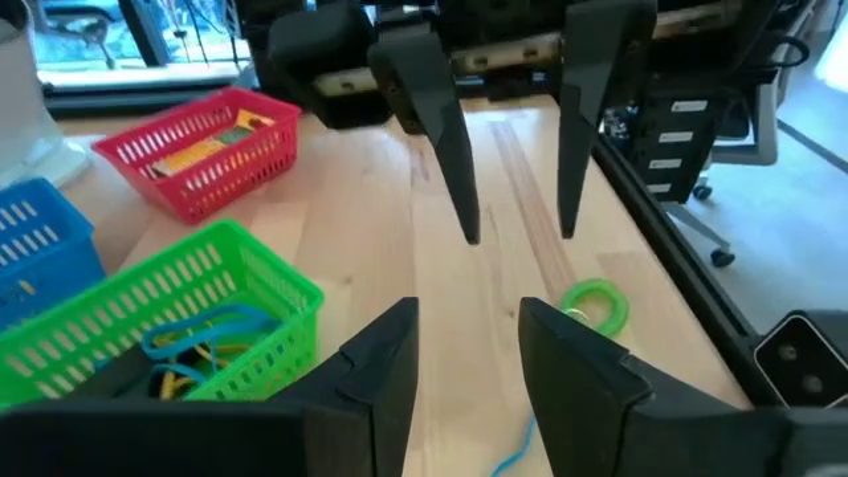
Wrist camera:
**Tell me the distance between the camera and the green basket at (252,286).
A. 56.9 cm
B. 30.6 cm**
B.

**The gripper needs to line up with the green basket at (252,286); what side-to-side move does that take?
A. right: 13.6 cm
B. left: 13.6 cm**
B.

